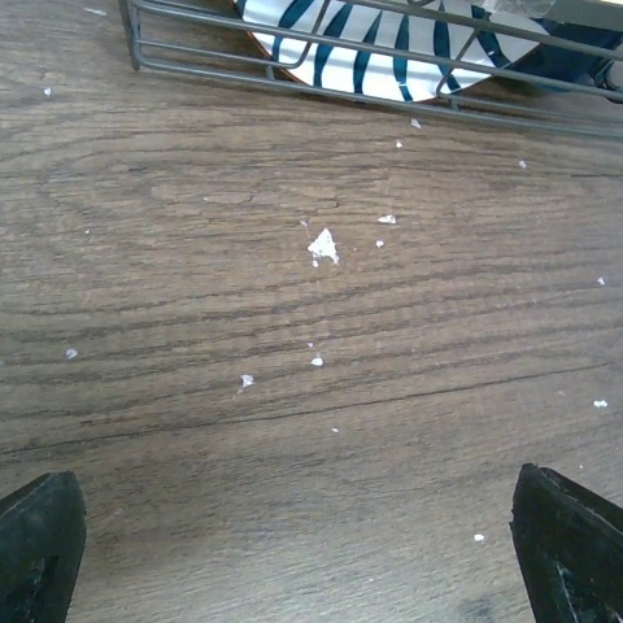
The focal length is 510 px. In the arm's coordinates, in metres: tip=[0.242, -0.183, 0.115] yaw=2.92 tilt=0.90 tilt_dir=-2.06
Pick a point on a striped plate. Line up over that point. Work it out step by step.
Striped plate: pixel (367, 59)
Going straight down, the gripper lands at: (207, 521)
Offset right in the picture ≈ 0.067 m
Offset up in the picture ≈ 0.227 m
Picture right, in the arm's axes = (cos(yaw), sin(yaw)) = (cos(2.92), sin(2.92)) = (-0.976, 0.220)
Picture up, in the arm's axes = (-sin(yaw), cos(yaw)) = (-0.220, -0.976)
Move = offset right · picture right + offset up · picture up = 0.067 · (-0.976, 0.220) + 0.227 · (-0.220, -0.976) = (-0.115, -0.207) m
New position = tip + move = (0.242, -0.183) + (-0.115, -0.207) = (0.127, -0.390) m
Distance to move = √((-0.115)² + (-0.207)²) = 0.237 m
Lined up before moving (within 0.02 m)? 0.237 ≥ 0.02, so no
